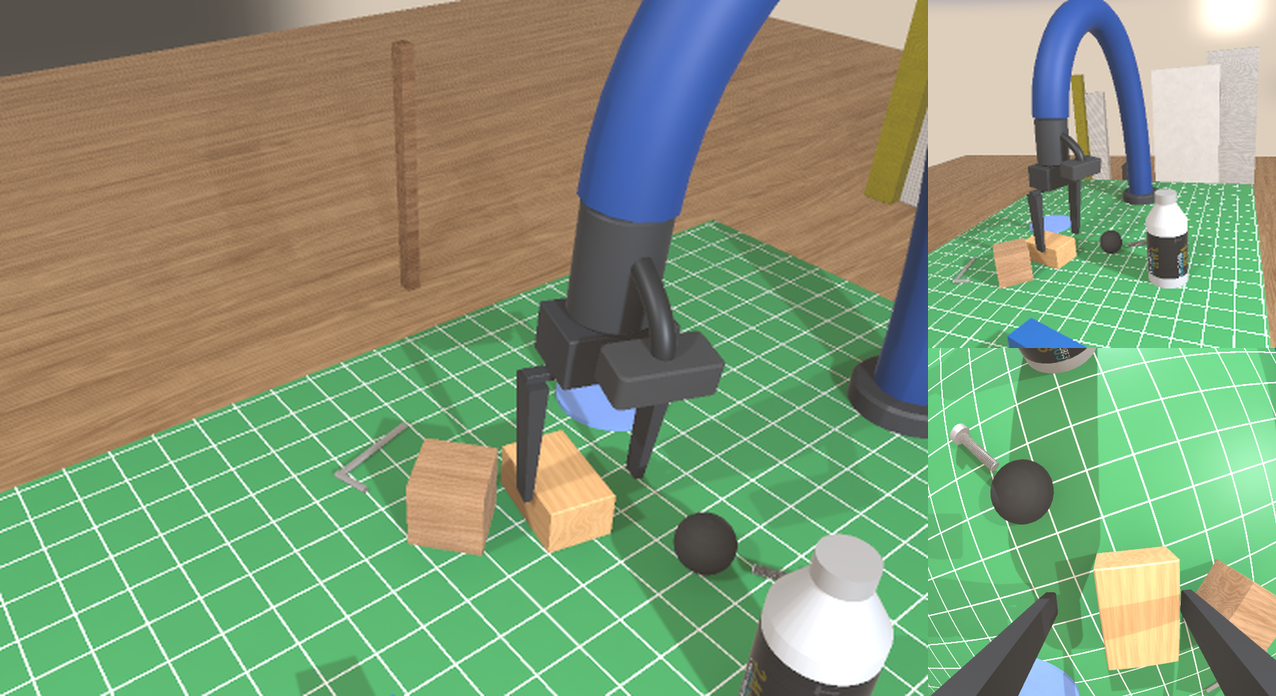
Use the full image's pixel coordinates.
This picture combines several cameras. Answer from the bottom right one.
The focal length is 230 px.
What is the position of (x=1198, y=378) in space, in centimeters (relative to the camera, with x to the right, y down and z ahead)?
(7.2, -11.0, 13.8)

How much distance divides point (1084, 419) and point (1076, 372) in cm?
4.0

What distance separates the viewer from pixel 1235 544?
0.152 meters

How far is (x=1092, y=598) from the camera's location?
161 mm

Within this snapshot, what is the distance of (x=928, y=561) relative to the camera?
163mm

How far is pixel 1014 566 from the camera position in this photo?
0.160 m

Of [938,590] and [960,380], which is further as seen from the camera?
[938,590]

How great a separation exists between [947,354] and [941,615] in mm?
251

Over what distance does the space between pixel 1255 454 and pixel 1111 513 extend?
12.2 cm

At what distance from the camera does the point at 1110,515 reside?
0.153m

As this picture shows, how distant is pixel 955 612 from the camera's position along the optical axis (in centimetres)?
16.8

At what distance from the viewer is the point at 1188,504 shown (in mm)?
150

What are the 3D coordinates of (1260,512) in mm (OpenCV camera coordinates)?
(125, -8, 149)

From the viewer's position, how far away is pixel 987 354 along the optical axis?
0.460ft

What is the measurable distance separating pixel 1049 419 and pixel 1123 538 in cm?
9.9
